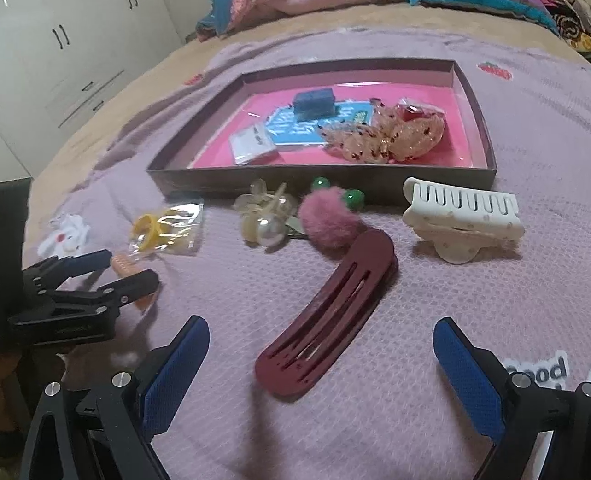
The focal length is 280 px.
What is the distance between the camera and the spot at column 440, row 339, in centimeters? 10
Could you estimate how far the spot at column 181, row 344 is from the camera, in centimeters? 9
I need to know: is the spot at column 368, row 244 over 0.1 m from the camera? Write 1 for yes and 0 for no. 1
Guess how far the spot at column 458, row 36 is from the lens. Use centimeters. 40
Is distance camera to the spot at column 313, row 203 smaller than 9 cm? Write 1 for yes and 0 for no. 0
